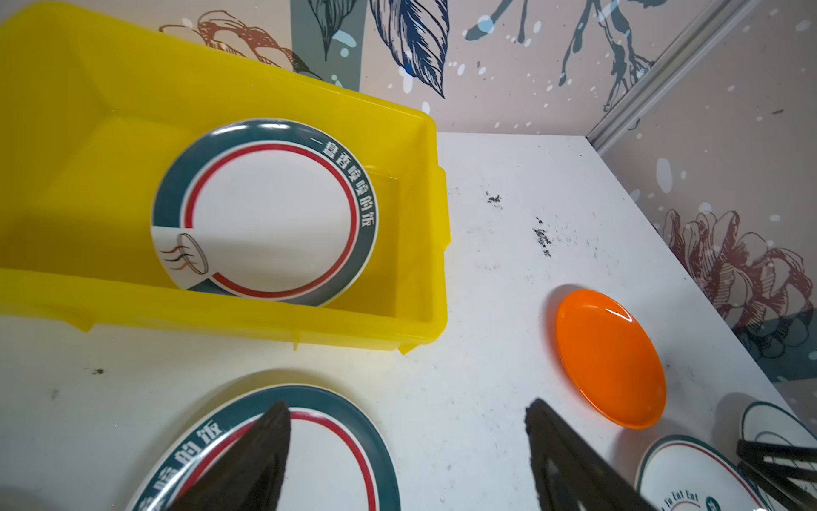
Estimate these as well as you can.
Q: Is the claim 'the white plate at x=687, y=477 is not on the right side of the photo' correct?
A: no
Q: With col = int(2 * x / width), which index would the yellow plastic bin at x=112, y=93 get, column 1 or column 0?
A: column 0
